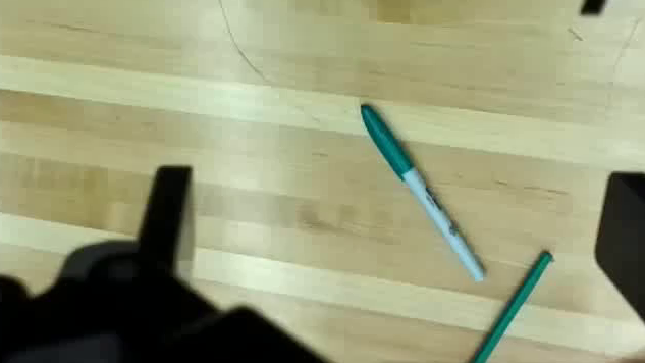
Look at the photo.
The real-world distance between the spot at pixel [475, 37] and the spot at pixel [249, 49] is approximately 15.2 cm.
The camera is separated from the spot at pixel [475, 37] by 48.5 cm.
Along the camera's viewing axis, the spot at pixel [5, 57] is 55.0 cm out.
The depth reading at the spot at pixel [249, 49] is 51.4 cm.
